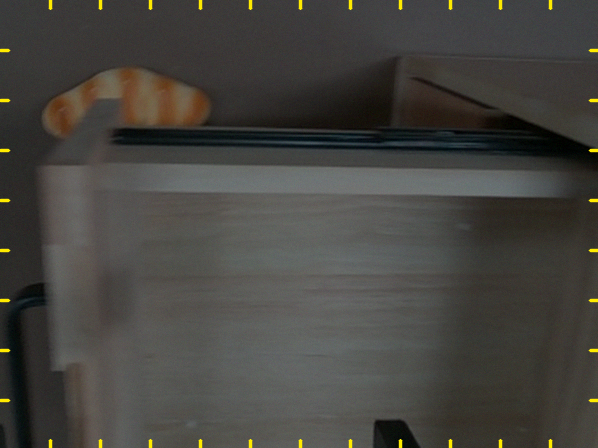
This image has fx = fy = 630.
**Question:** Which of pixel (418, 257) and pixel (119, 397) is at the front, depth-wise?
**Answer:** pixel (119, 397)

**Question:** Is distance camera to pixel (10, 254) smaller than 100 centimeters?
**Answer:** yes

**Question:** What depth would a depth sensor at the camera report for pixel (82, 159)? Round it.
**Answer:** 24 centimeters

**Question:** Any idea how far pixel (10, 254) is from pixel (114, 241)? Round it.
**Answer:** 32 centimeters

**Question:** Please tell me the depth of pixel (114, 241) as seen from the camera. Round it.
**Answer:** 29 centimeters

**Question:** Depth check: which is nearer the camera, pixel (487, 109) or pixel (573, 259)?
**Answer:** pixel (573, 259)

